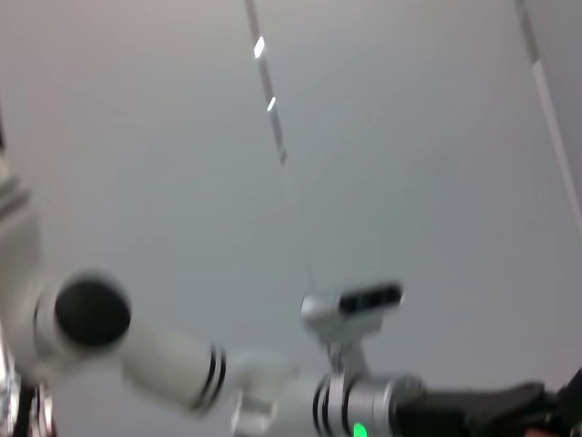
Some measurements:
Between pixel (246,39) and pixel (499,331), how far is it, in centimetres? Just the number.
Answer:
56
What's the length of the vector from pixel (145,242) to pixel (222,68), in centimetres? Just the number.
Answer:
28
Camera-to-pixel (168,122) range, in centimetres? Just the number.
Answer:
81
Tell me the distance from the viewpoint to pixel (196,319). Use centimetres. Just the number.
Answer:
78
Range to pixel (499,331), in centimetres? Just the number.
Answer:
79
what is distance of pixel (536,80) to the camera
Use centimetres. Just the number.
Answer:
84
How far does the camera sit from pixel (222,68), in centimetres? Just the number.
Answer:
83
